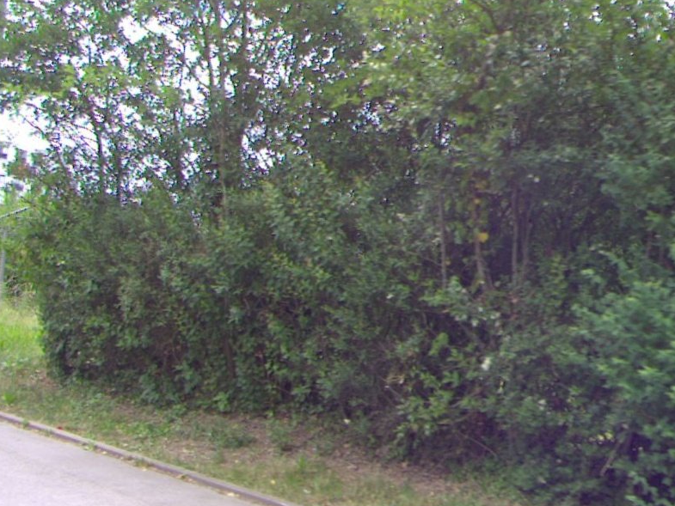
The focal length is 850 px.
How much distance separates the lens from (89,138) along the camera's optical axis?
10.00m

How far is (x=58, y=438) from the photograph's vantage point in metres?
7.81

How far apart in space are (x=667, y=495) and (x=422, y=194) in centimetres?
287

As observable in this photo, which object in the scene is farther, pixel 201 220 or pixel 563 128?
pixel 201 220

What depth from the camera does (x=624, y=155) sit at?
20.3 feet

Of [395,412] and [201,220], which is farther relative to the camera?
[201,220]

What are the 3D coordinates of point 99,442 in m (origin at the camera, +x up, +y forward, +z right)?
(-1.56, 7.70, -1.96)

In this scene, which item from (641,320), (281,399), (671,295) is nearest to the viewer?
(671,295)

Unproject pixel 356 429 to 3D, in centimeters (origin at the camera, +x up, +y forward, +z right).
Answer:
(-146, 736, 16)

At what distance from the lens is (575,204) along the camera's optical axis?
6.28 metres

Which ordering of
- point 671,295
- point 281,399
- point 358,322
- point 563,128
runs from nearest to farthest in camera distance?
point 671,295, point 563,128, point 358,322, point 281,399

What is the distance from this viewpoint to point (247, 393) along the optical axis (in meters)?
8.57

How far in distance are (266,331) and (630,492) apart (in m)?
3.96

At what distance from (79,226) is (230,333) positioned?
2632mm

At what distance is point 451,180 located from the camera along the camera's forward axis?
21.1 ft

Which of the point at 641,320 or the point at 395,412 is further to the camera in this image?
the point at 395,412

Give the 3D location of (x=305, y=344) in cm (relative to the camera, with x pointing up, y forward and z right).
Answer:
(-83, 823, -28)

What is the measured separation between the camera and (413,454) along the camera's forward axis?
7053 millimetres

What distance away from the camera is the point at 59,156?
10.4m

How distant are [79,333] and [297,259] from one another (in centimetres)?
342

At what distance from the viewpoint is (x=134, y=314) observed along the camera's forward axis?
9098mm

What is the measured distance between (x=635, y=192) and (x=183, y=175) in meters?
5.98

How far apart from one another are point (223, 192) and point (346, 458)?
9.02ft
